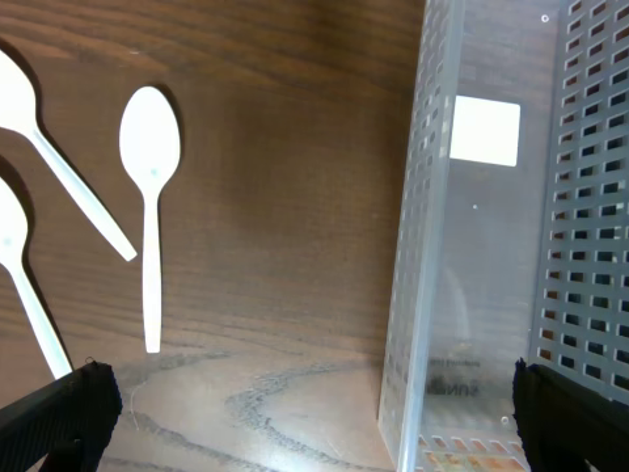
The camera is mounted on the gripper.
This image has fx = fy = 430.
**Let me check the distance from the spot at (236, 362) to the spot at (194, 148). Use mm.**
145 millimetres.

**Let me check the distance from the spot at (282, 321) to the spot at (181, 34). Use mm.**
204 millimetres.

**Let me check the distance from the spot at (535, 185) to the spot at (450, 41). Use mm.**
139 millimetres.

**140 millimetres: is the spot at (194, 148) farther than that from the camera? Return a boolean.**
True

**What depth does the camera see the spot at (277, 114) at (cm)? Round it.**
29 centimetres.

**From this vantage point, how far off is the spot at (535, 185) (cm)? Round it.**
31 centimetres.

